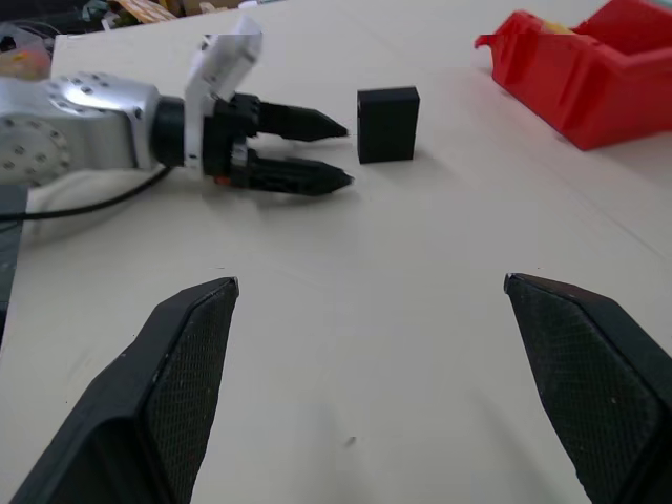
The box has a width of 46 mm.
